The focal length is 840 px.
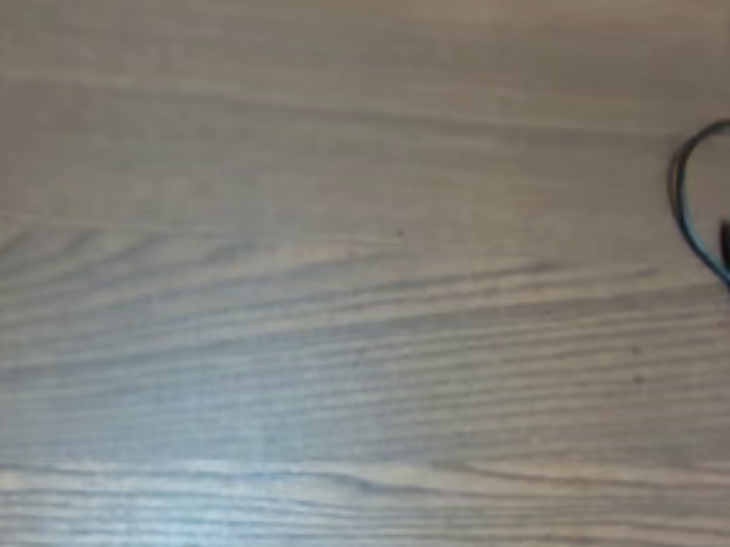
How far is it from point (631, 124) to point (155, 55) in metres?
0.312

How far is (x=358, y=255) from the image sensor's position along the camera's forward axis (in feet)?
1.530

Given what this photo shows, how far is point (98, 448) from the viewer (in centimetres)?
36.7

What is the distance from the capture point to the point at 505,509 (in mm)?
433

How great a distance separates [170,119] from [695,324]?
1.089 ft

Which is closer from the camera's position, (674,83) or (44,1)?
(44,1)

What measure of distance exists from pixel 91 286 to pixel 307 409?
12.4 centimetres

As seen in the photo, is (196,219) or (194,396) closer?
(194,396)

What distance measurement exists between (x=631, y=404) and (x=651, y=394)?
0.016m

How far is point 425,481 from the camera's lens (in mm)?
423

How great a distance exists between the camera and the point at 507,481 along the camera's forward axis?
44.1 centimetres

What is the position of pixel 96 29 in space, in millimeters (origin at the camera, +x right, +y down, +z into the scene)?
(-152, -139, 467)

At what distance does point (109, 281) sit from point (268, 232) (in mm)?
92

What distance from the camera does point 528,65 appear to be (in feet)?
1.897

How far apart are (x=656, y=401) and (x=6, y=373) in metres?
0.355

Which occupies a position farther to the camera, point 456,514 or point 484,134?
point 484,134

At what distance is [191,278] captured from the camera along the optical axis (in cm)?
42.2

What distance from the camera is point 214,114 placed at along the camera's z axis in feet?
1.544

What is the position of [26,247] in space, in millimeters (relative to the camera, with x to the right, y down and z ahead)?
(-167, -13, 395)

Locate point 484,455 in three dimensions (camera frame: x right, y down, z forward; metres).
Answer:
(0.060, 0.095, 0.442)

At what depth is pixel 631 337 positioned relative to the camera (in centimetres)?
51.2

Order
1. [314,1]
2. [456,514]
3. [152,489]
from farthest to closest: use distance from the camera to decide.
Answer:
[314,1] > [456,514] > [152,489]

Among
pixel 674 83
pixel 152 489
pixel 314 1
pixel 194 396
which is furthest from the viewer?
pixel 674 83
